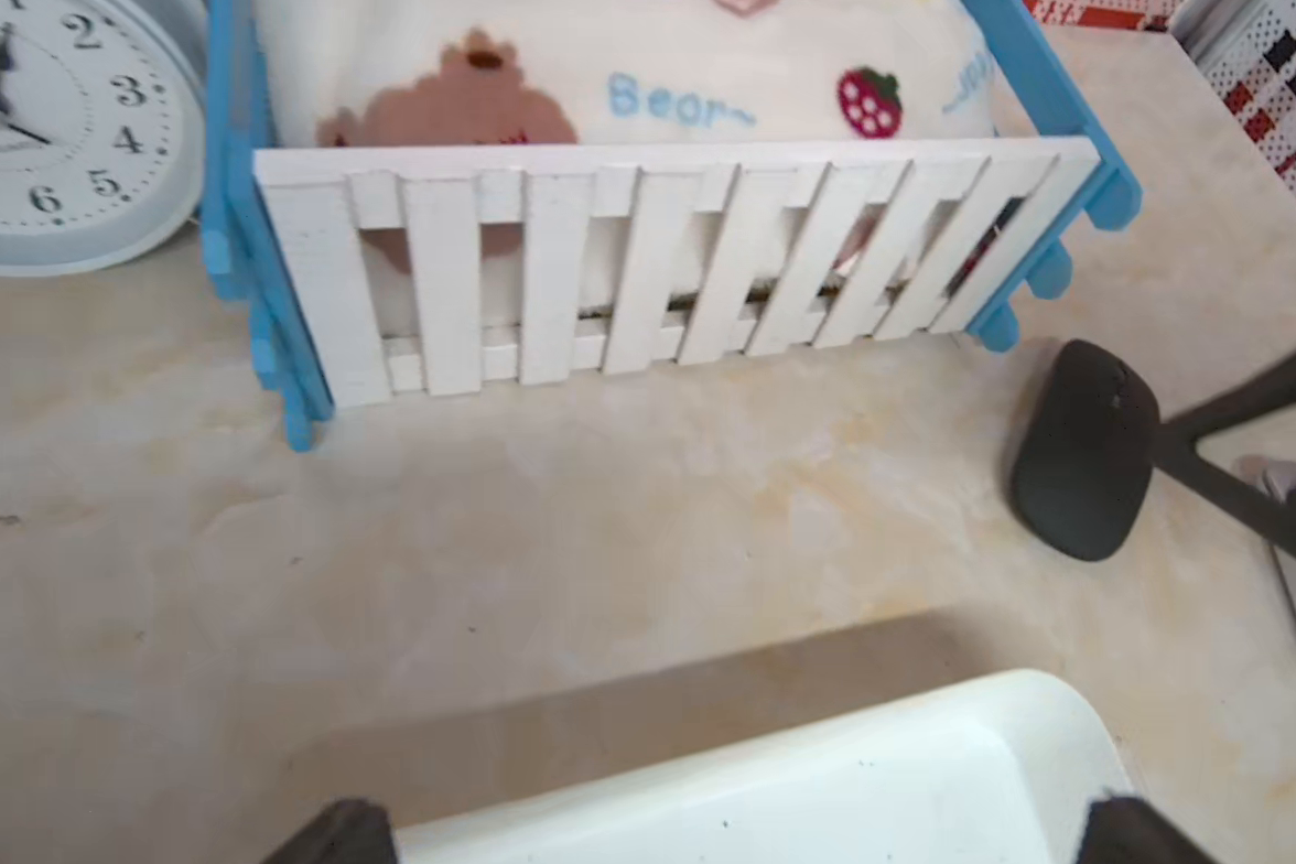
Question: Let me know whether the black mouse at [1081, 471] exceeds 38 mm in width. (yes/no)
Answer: Yes

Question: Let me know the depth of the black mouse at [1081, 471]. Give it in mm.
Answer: Roughly 327 mm

